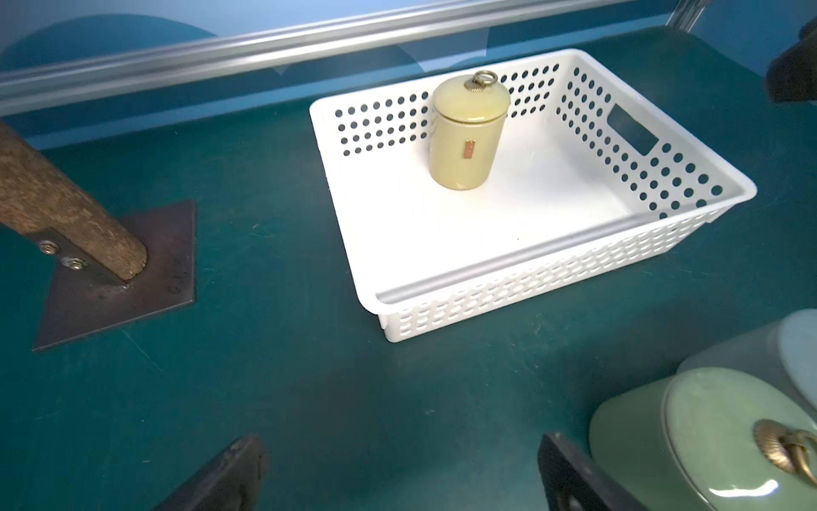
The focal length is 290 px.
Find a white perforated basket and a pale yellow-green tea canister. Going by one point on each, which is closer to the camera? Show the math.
White perforated basket: at (580, 206), depth ~ 32.6 cm
Pale yellow-green tea canister: at (472, 100), depth ~ 27.9 cm
Depths: 27.9 < 32.6
Answer: pale yellow-green tea canister
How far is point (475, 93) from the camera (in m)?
0.282
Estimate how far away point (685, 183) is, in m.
0.275
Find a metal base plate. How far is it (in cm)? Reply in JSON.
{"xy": [89, 307], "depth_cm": 27.3}
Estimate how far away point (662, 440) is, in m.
0.153
